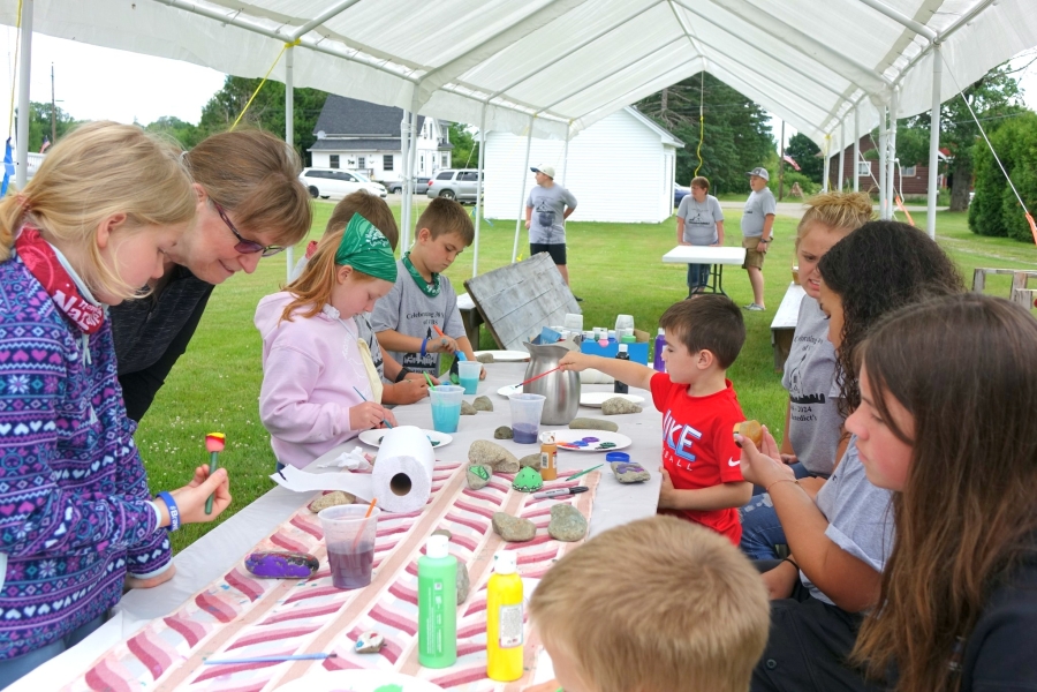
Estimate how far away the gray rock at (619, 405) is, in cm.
385.1
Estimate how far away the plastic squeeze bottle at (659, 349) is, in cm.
472.7
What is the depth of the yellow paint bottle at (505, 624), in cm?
160.2
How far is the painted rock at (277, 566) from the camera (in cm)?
202.9
